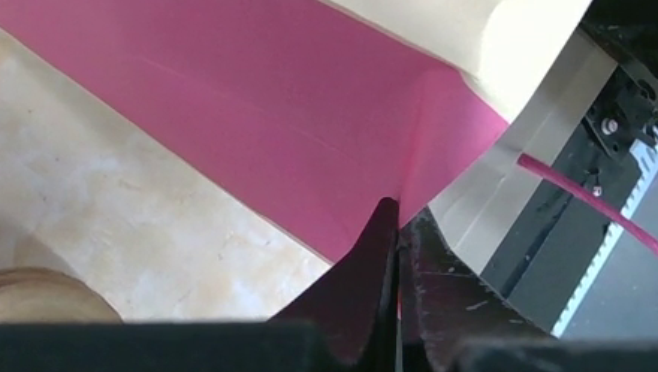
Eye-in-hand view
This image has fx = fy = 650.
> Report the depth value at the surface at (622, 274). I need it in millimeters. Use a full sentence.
The distance from the camera to the surface at (622, 274) is 523 mm.
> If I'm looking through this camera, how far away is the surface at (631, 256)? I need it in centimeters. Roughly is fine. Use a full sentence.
The surface at (631, 256) has a depth from the camera of 53 cm.
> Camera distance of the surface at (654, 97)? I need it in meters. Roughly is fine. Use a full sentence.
Looking through the camera, the surface at (654, 97) is about 0.21 m away.
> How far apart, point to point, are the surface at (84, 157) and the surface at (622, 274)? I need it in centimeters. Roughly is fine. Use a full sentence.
From the surface at (84, 157) to the surface at (622, 274) it is 42 cm.
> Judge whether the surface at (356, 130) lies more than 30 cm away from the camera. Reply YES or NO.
NO
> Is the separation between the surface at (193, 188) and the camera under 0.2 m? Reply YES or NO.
NO
